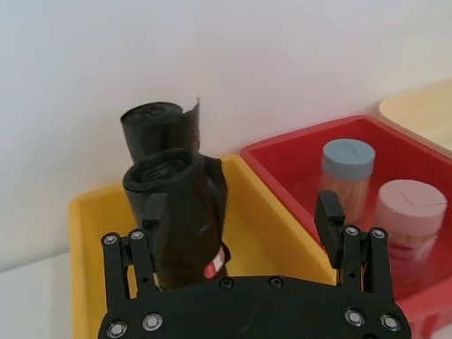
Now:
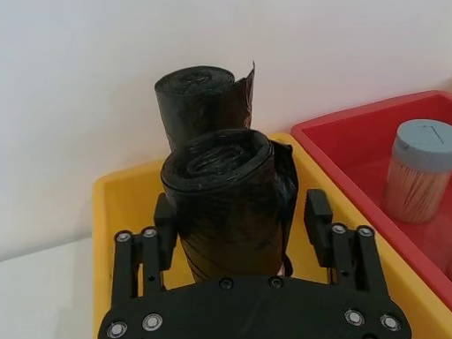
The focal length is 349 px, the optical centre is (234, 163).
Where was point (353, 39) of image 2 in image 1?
[288, 75]
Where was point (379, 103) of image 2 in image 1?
[314, 127]
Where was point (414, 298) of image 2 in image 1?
[327, 273]
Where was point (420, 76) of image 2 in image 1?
[347, 104]
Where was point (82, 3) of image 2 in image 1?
[58, 51]
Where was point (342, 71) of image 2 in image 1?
[280, 101]
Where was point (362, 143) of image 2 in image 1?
[302, 161]
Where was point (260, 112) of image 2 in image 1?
[213, 137]
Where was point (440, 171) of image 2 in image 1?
[356, 180]
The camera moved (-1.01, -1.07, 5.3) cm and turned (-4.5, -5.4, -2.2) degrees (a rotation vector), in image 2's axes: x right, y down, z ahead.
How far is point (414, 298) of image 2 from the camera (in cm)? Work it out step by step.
Same point in image 1: (327, 273)
Lens distortion: small
Corrected for the turn = (327, 273) rotated by (4.5, 5.4, 2.2) degrees = (357, 250)
Parallax in x = 357 - 414 = -57 px
Pixels from centre = 357 - 234 = 123 px
Depth = (focal length × move right - pixels from centre × move ahead) / parallax = (349 × (-1.01) - 123 × 5.3) / (-57) = (-352.49 - 651.9) / (-57) = -1004.39 / (-57) = 17.6 cm
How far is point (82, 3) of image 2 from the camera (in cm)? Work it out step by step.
Same point in image 1: (58, 51)
Lens distortion: small
Corrected for the turn = (58, 51) rotated by (4.5, 5.4, 2.2) degrees = (98, 19)
Parallax in x = 98 - 82 = 16 px
Pixels from centre = 98 - 234 = -136 px
Depth = (focal length × move right - pixels from centre × move ahead) / parallax = (349 × (-1.01) - (-136) × 5.3) / 16 = (-352.49 - (-720.8)) / 16 = 368.31 / 16 = 23.0 cm
